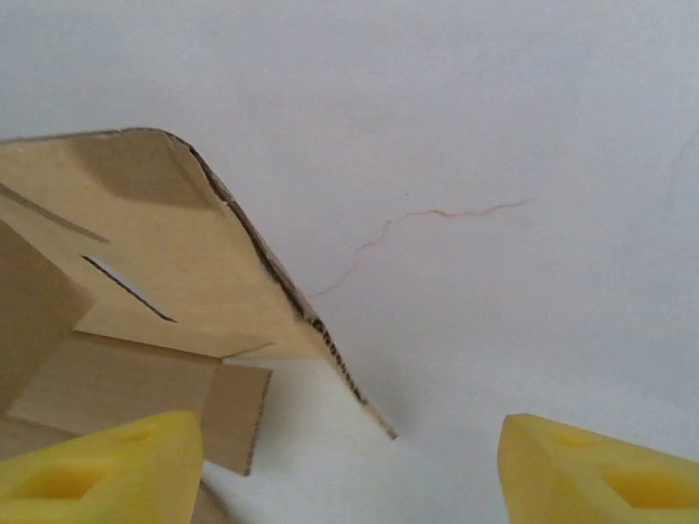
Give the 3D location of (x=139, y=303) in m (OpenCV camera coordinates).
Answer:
(-0.083, 0.016, 0.188)

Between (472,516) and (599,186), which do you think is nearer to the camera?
(472,516)

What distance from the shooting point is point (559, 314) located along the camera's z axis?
0.725 ft

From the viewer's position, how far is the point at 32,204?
125 millimetres

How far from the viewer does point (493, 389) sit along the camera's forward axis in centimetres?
21.5

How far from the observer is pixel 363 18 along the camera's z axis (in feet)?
1.023

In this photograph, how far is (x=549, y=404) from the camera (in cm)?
20.8

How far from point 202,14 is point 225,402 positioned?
278 mm

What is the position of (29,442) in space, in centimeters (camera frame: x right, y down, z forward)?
(-16.8, 9.5, 24.7)

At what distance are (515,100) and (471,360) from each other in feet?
0.483

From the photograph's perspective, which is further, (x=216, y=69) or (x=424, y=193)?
(x=216, y=69)

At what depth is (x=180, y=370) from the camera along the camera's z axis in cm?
24.6

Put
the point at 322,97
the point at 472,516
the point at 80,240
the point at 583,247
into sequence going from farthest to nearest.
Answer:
the point at 322,97 > the point at 583,247 > the point at 472,516 > the point at 80,240

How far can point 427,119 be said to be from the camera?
0.274 metres

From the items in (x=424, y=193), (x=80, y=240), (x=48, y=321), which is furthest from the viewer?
(x=424, y=193)

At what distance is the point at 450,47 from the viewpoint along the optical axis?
0.950 feet

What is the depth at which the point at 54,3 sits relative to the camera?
387 mm

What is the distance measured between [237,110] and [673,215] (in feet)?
0.817

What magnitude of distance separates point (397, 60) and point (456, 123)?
6.1 centimetres

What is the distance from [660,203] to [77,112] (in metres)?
0.365

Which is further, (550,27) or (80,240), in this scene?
(550,27)

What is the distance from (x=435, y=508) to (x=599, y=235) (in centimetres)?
14.7

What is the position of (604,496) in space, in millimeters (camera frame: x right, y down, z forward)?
(33, 31, 62)
